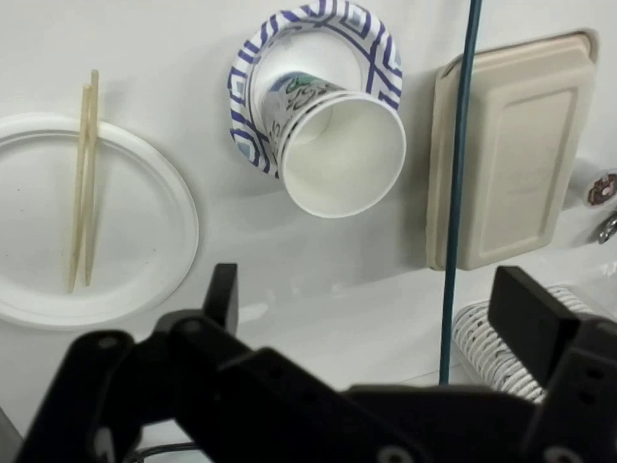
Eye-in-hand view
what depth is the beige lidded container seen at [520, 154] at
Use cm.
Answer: 44.0 centimeters
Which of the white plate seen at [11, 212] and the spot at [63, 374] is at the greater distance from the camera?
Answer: the white plate seen at [11, 212]
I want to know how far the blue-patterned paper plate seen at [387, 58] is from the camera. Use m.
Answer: 0.389 meters
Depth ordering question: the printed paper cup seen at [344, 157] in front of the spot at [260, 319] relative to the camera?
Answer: yes
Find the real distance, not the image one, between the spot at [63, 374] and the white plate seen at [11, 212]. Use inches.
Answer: 14.4 inches
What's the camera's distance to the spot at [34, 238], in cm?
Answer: 40.9 centimeters
